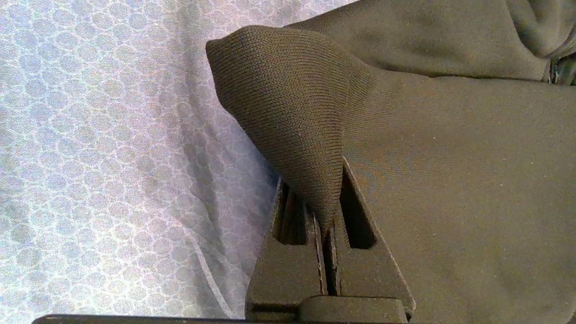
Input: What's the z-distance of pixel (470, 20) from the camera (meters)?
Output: 0.168 m.
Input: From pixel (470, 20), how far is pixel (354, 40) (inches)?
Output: 2.9 in.
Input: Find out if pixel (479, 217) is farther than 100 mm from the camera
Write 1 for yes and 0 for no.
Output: 1
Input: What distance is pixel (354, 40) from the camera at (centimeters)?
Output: 15.4 cm.
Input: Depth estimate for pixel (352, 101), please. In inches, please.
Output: 5.6 in.
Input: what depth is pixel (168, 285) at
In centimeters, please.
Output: 13.4 cm.
